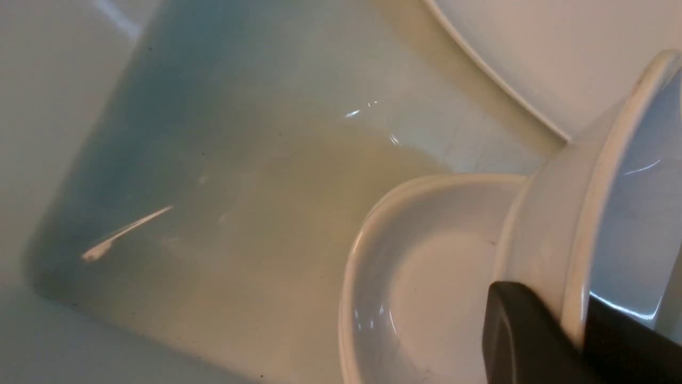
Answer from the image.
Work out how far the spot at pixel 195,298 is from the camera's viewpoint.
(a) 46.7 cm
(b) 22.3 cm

b

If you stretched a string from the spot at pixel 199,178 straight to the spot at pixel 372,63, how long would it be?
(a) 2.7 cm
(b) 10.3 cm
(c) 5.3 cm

b

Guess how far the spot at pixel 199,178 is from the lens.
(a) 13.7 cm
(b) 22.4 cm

b

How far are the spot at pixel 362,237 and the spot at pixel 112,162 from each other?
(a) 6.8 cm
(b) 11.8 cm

b

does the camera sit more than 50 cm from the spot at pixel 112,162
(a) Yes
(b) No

b

